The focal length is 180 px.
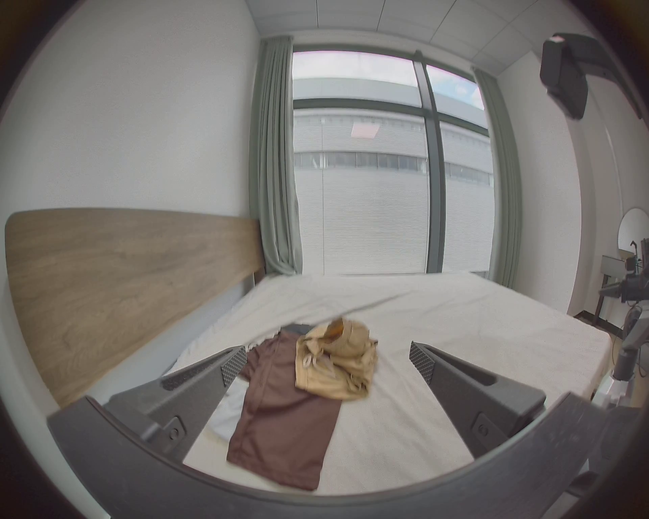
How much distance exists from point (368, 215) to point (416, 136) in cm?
99.8

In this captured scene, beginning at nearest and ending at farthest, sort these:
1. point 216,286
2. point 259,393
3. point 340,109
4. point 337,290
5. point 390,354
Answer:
point 259,393, point 390,354, point 216,286, point 337,290, point 340,109

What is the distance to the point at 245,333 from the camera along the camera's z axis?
619mm

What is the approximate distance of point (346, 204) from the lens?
4.908 feet

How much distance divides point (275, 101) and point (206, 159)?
3.129ft

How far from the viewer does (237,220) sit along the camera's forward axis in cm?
102.7

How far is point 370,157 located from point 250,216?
117.0cm

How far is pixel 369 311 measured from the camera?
2.713 feet

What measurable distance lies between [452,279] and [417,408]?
1314mm

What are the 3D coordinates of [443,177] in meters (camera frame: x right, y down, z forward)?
(1.131, -0.779, 1.359)

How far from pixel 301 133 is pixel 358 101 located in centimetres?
65.8

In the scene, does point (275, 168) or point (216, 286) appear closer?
point (216, 286)

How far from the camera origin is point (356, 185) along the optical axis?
1.469m

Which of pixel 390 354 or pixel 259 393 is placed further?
pixel 390 354

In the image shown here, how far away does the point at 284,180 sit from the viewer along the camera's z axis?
1.306 meters

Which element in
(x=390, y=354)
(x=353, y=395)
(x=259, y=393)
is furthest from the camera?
(x=390, y=354)

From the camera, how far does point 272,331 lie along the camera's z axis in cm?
64.2

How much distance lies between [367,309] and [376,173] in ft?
4.017

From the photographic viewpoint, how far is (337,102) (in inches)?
51.62

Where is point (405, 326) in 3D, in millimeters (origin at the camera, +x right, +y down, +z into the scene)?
(346, 281, 673)

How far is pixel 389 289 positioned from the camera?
1.126 metres

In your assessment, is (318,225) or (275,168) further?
(318,225)

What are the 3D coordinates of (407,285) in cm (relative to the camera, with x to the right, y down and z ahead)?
(59.9, 18.2, 118.1)
